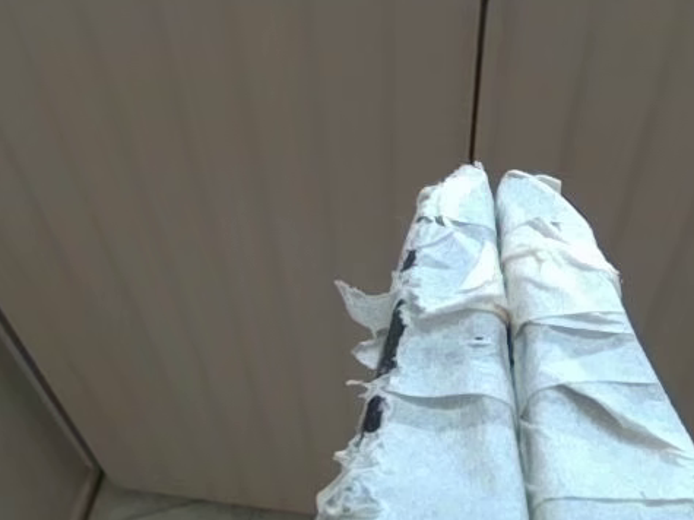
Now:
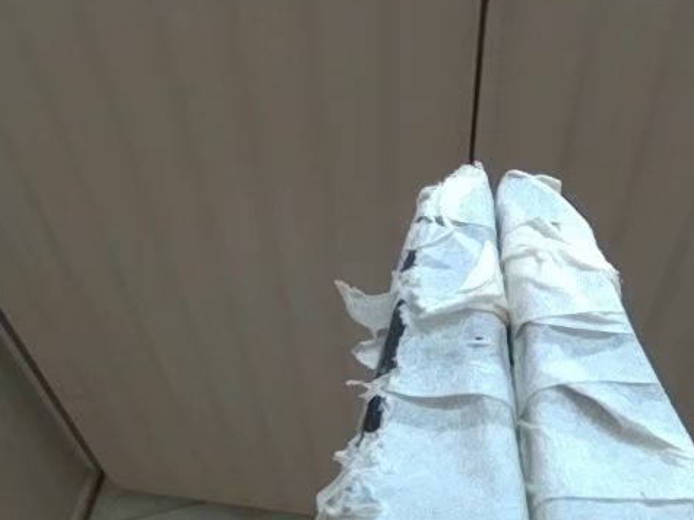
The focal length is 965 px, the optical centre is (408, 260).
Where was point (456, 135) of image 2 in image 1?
[455, 135]
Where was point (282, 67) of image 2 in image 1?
[282, 67]
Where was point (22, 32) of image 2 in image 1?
[21, 32]
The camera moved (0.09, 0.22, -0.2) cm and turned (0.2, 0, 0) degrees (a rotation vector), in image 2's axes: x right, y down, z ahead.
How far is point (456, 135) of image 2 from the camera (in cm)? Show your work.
Match in image 1: (455, 135)
Lens distortion: small
With the camera's turn undone = (455, 135) rotated by (-0.2, 0, 0) degrees = (455, 138)
Shift in y = 138 − 135 = 3 px, too small to triangulate
Depth by eye ≈ 61.2 cm
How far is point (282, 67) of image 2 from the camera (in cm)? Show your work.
Match in image 1: (282, 67)
Lens distortion: small
With the camera's turn undone = (282, 67) rotated by (-0.2, 0, 0) degrees = (282, 71)
Shift in y = 71 − 67 = 4 px, too small to triangulate
Depth by eye ≈ 58.3 cm
